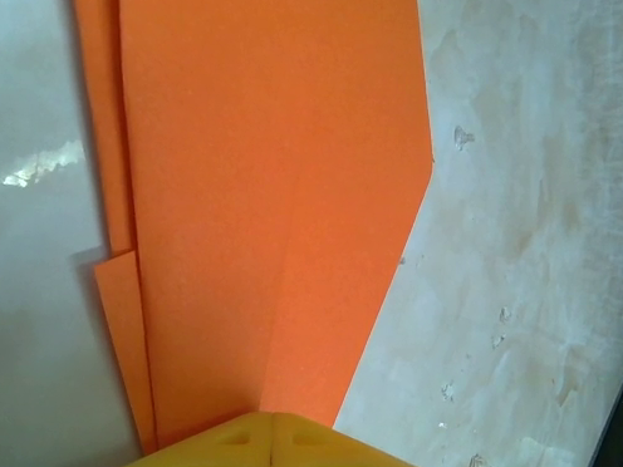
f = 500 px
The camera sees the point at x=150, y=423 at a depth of 3 inches.
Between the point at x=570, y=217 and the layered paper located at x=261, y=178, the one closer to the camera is the layered paper located at x=261, y=178.
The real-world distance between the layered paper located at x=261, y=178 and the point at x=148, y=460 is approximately 2 inches.
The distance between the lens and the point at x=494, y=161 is 7 inches.
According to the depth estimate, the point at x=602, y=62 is 11 inches from the camera.
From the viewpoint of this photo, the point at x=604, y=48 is 11 inches away.
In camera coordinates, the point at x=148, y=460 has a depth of 3 inches.
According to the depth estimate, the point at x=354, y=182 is 4 inches from the camera.
